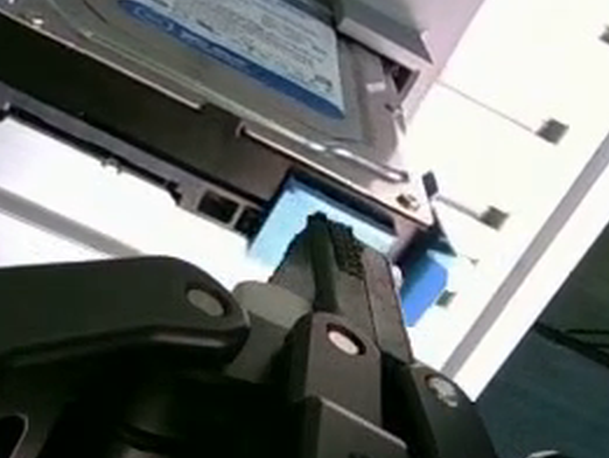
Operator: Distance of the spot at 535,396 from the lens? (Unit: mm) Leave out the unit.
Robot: 1376
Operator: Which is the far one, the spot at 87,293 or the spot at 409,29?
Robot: spot at 409,29
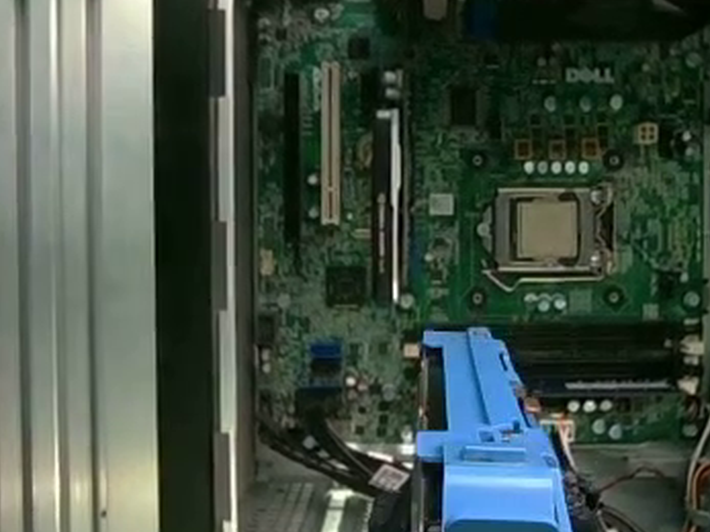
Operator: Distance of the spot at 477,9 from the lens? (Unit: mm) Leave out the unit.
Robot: 407
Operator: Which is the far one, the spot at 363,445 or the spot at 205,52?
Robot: spot at 363,445
